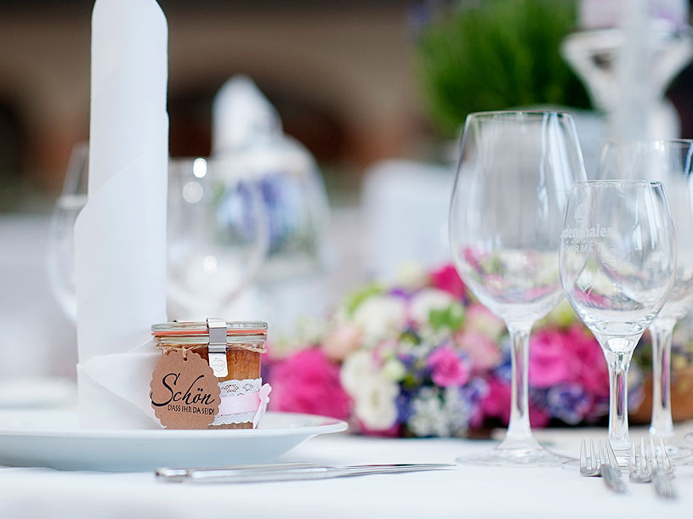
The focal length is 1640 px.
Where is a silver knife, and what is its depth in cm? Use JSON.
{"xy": [283, 473], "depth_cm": 93.4}
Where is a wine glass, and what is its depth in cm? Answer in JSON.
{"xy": [513, 239], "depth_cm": 108.9}
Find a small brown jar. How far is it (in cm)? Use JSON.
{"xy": [232, 354], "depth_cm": 101.8}
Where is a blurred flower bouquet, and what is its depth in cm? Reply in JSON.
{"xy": [436, 363], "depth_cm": 127.0}
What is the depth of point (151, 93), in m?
1.089
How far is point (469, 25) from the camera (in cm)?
178.4
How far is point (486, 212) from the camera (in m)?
1.097
